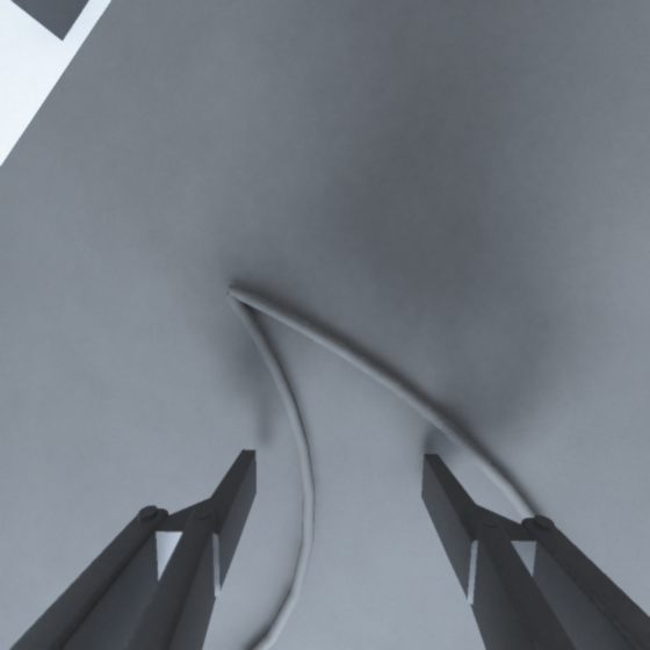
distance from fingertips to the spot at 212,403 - 65 mm
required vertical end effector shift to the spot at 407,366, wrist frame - 42 mm up
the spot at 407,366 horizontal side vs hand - Right
